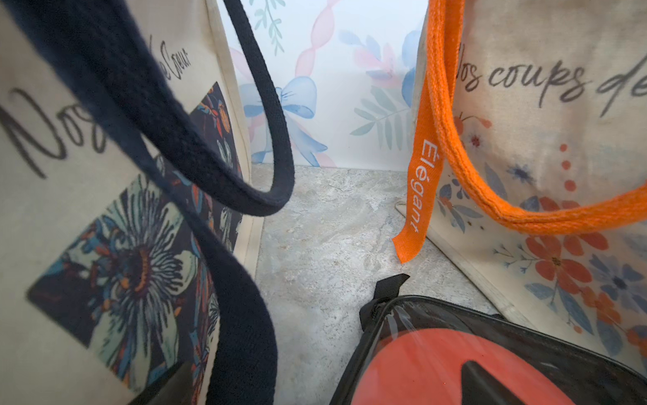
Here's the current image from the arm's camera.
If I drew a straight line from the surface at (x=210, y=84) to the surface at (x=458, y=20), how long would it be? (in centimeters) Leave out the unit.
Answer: 19.4
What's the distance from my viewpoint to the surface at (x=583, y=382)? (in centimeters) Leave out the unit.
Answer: 16.4
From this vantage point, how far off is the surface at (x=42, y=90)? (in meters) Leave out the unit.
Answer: 0.069
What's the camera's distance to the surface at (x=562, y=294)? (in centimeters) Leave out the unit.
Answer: 19.6
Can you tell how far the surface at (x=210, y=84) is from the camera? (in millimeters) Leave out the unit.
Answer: 246
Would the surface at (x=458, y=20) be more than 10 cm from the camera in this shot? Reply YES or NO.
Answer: YES
